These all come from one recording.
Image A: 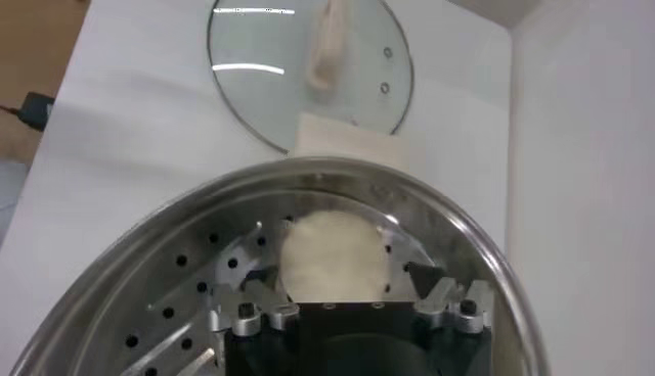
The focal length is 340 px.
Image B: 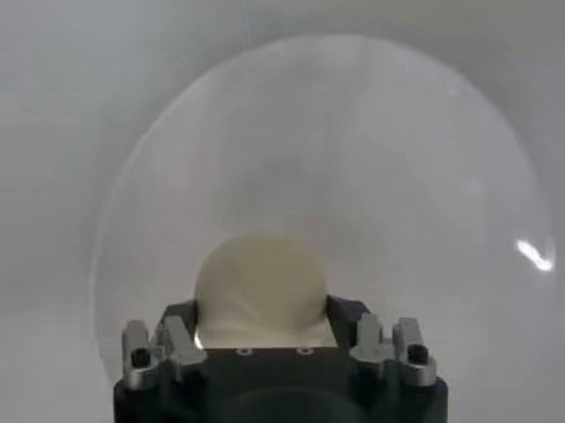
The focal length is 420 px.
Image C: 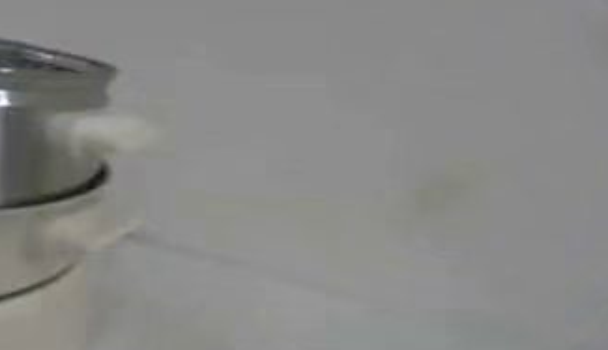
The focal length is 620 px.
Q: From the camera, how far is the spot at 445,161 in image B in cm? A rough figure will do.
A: Its depth is about 30 cm.
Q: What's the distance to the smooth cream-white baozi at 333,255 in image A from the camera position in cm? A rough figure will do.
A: Approximately 25 cm.
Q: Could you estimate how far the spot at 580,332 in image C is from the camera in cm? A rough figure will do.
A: 66 cm from the camera.
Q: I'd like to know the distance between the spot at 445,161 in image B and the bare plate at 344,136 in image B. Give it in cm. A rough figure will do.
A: Approximately 7 cm.
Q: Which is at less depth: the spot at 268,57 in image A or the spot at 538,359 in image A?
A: Looks like the spot at 538,359 in image A.
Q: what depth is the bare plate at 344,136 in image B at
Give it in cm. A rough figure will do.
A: 29 cm from the camera.
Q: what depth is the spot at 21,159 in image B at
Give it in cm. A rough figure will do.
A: 24 cm or so.
